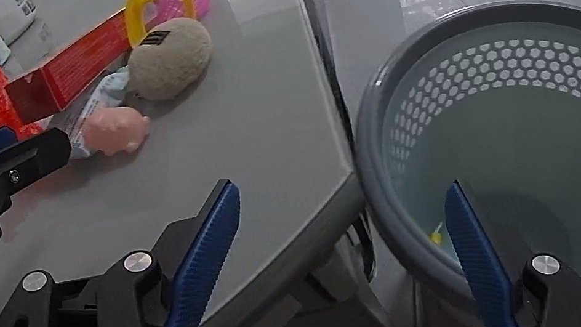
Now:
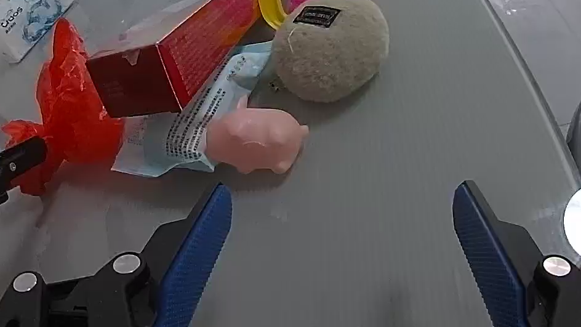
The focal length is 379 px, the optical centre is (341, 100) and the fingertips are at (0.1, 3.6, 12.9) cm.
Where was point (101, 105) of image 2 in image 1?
[17, 117]
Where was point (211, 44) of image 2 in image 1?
[84, 67]
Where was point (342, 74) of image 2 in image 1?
[168, 76]
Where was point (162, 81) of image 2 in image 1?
[47, 93]
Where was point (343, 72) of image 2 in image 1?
[168, 75]
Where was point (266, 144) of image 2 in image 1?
[116, 130]
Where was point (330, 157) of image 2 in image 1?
[168, 138]
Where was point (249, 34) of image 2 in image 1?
[123, 58]
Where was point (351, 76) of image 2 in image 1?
[175, 77]
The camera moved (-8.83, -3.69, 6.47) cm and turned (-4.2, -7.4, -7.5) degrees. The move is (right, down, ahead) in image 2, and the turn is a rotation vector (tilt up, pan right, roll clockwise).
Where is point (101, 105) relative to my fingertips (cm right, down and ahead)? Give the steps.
Same point in image 1: (17, 117)
Lens distortion: too large to triangulate
Estimated depth ≈ 22.2 cm
Right of the camera ≈ -16.5 cm
Down from the camera ≈ 0.4 cm
Offset = (right, down, depth) - fingertips = (-16.5, 0.4, 22.2) - (0.1, 3.6, 12.9) = (-16.6, -3.2, 9.3) cm
Is that point where the fingertips would close? no
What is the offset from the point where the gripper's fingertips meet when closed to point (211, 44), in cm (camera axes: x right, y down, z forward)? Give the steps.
Same point in image 1: (84, 67)
Lens distortion: too large to triangulate
Estimated depth ≈ 19.7 cm
Right of the camera ≈ -7.1 cm
Down from the camera ≈ -3.0 cm
Offset = (right, down, depth) - fingertips = (-7.1, -3.0, 19.7) - (0.1, 3.6, 12.9) = (-7.2, -6.6, 6.8) cm
Is that point where the fingertips would close? no
